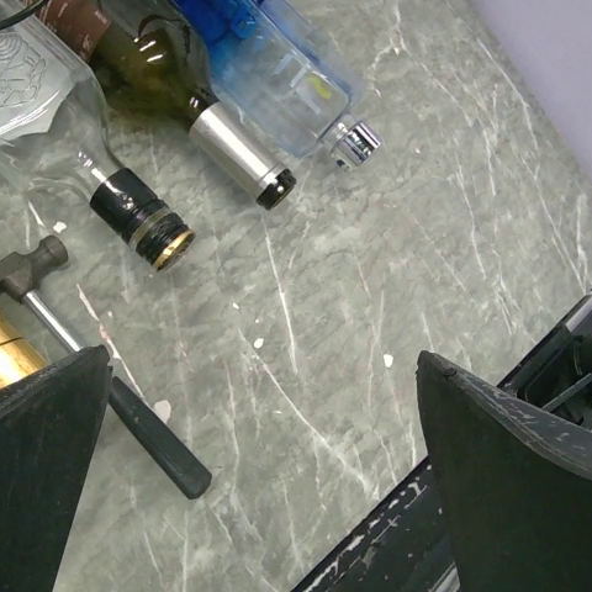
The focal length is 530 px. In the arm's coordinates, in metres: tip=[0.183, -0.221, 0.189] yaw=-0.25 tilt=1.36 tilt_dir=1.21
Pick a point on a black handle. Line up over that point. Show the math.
Black handle: at (170, 453)
Spot straight below the gripper: (119, 453)
Error right in the image ≈ 0.024 m
Error up in the image ≈ 0.001 m
Image right, in the arm's axes = (cos(yaw), sin(yaw)) = (cos(-0.25), sin(-0.25)) = (0.969, -0.247)
Image up, in the arm's axes = (-sin(yaw), cos(yaw)) = (0.247, 0.969)
Move = error right × image right + error up × image up = 0.024 × (0.969, -0.247) + 0.001 × (0.247, 0.969) = (0.024, -0.005) m
Goal = tip + move = (0.183, -0.221) + (0.024, -0.005) = (0.207, -0.226) m
Distance to move = √(0.024² + (-0.005)²) = 0.025 m
Lined up before moving (within 0.02 m)? 0.025 ≥ 0.02, so no
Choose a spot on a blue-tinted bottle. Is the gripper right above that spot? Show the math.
Blue-tinted bottle: at (283, 74)
Spot straight below the gripper: (119, 453)
Error right in the image ≈ 0.054 m
Error up in the image ≈ 0.238 m
Image right, in the arm's axes = (cos(yaw), sin(yaw)) = (cos(-0.25), sin(-0.25)) = (0.969, -0.247)
Image up, in the arm's axes = (-sin(yaw), cos(yaw)) = (0.247, 0.969)
Move = error right × image right + error up × image up = 0.054 × (0.969, -0.247) + 0.238 × (0.247, 0.969) = (0.111, 0.217) m
Goal = tip + move = (0.183, -0.221) + (0.111, 0.217) = (0.294, -0.004) m
Distance to move = √(0.111² + 0.217²) = 0.244 m
Lined up (within 0.02 m)? 0.244 ≥ 0.02, so no
